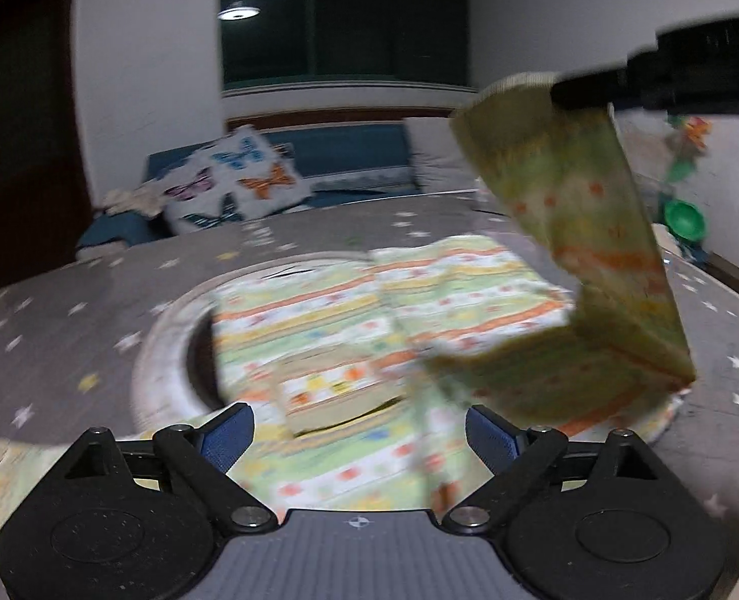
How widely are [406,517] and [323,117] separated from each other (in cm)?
233.7

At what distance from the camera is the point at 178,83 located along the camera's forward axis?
1.516 meters

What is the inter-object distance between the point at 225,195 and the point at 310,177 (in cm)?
56.2

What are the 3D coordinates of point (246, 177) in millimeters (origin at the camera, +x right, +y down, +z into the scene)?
(-518, -521, 1474)

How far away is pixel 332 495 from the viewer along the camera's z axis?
18.3cm

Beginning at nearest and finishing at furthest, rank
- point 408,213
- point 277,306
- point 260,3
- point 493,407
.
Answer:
point 493,407
point 277,306
point 408,213
point 260,3

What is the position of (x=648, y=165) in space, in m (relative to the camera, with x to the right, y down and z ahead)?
(1.591, -0.787, 1.608)

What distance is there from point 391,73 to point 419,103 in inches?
13.82

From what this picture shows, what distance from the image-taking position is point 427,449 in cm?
19.4

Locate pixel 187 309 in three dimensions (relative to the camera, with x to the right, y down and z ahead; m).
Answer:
(-0.186, 0.008, 0.353)

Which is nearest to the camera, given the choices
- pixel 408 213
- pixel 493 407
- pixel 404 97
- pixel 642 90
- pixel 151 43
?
pixel 642 90

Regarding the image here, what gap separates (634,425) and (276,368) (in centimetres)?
26.6

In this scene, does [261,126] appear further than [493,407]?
Yes

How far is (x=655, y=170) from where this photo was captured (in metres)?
1.567

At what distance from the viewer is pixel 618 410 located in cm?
21.8

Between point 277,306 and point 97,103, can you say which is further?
point 97,103

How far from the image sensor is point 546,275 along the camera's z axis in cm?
40.9

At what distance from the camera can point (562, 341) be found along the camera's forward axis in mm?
287

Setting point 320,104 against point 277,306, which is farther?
point 320,104

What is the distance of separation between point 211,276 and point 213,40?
1807 millimetres

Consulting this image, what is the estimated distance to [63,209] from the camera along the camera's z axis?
1.547 metres

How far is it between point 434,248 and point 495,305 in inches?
5.20

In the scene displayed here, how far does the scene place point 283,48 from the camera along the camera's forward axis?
7.197ft
